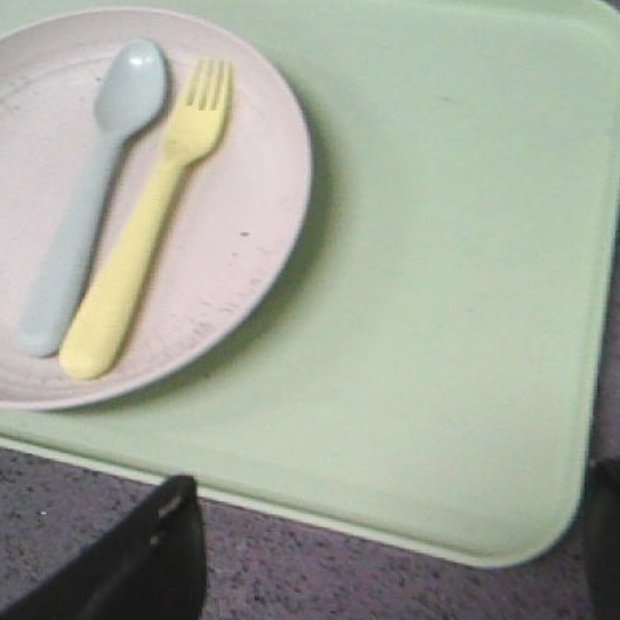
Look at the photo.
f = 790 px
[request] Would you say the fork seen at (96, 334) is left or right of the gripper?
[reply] Left.
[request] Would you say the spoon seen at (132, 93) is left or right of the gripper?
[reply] Left.
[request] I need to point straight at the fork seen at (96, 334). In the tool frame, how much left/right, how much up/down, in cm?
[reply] Left: 12.2 centimetres, then down: 4.9 centimetres.
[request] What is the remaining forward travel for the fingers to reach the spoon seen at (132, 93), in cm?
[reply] 28.3 centimetres.
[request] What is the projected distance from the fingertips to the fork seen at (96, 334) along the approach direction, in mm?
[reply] 196 millimetres.
